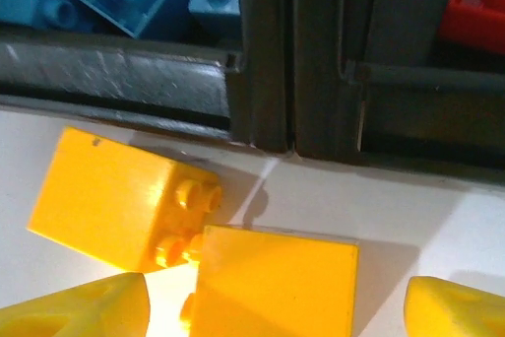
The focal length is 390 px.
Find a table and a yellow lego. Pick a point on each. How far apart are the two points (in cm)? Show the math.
Table: pixel (452, 232), depth ≈ 11.3 cm
Yellow lego: pixel (270, 301), depth ≈ 9.1 cm
Offset in the image plane ≈ 5.4 cm
Depth offset = 11.3 - 9.1 = 2.2 cm
Distance = sqrt(offset in the image plane^2 + depth offset^2) = sqrt(5.4^2 + 2.2^2) = 5.8 cm
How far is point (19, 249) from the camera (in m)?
0.145
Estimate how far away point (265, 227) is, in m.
0.126
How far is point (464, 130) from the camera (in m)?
0.082
